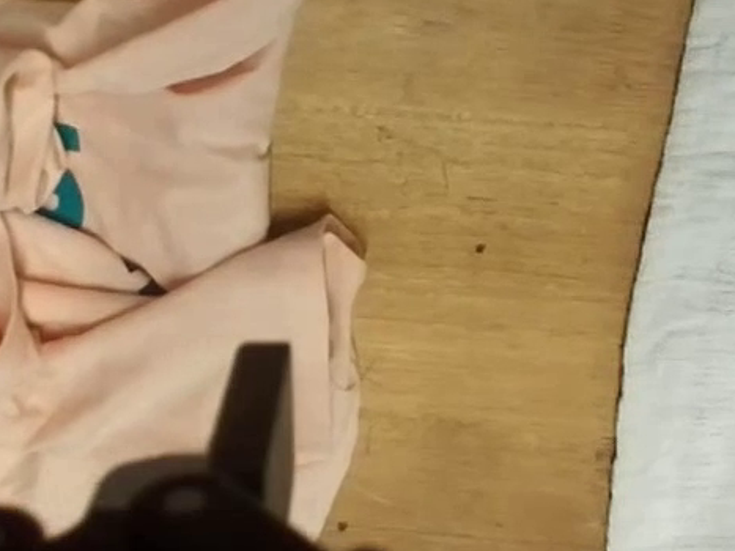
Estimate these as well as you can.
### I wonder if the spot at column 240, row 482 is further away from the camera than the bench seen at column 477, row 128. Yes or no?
no

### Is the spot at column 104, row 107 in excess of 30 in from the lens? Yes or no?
no

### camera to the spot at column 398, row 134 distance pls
47.9 cm

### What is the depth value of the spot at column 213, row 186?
47.5 cm

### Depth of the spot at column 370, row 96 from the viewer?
47.0 cm

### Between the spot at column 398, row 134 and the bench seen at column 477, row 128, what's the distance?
3.3 cm

